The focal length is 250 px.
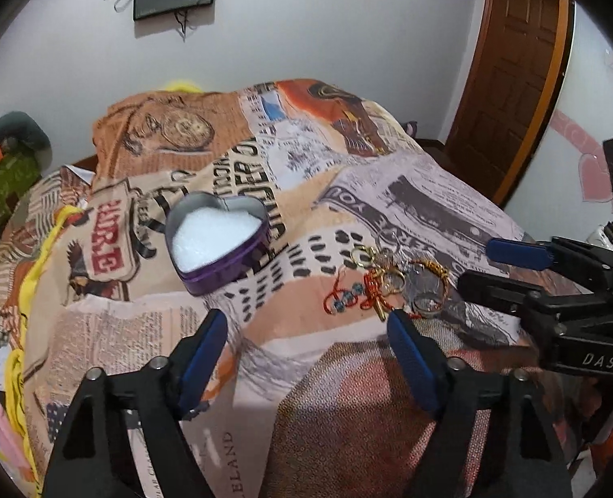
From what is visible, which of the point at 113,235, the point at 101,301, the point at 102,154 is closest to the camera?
the point at 101,301

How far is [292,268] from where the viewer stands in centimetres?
17.7

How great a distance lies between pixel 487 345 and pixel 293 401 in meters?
0.124

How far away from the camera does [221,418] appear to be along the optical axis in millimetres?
108

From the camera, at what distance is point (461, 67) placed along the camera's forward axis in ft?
4.363

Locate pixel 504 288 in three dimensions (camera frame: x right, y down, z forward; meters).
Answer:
(0.102, 0.021, 0.097)

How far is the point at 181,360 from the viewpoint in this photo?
2.85 inches

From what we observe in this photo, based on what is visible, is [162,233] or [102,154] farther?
[102,154]

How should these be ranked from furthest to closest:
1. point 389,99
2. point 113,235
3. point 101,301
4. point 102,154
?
point 389,99 > point 102,154 > point 113,235 > point 101,301

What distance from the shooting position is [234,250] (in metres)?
0.191

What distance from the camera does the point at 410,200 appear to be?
27.4 centimetres

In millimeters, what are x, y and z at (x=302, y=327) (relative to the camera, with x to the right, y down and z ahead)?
(-2, 46, 143)

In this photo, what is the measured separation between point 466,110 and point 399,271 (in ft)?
6.966

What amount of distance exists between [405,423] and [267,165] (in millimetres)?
329

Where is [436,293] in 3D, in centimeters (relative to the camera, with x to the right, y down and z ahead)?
(9.4, 3.2, 16.0)

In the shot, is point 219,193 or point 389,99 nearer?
point 219,193

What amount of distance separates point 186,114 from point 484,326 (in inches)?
25.60

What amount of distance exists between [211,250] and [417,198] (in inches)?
9.50

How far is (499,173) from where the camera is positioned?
4.423ft

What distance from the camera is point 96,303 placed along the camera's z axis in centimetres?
16.5

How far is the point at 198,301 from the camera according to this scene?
0.637 feet

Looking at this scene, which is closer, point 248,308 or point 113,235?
point 248,308
